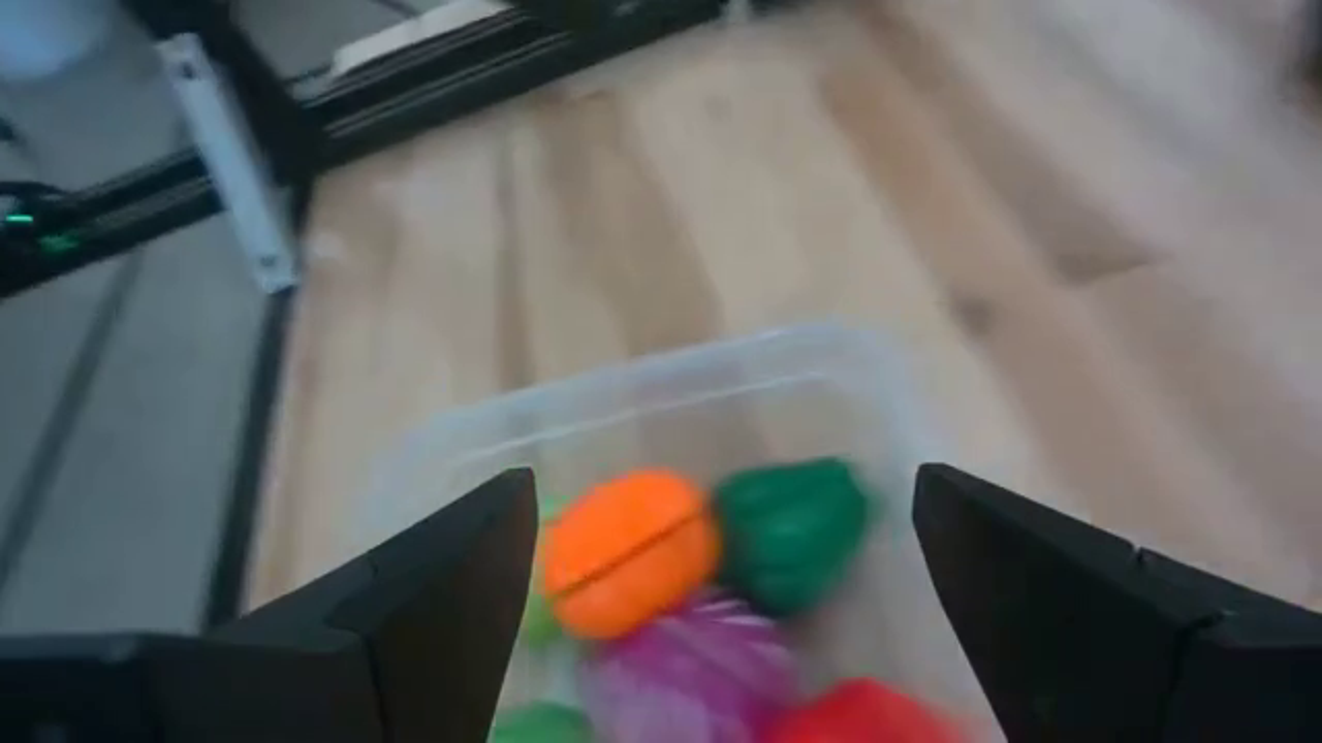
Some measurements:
Q1. With the gripper opened to 3.1 cm, will the dark green pepper near (792,506) fit between the fingers?
A1. No

Q2. Camera distance of the dark green pepper near (792,506)?
A2. 19.2 cm

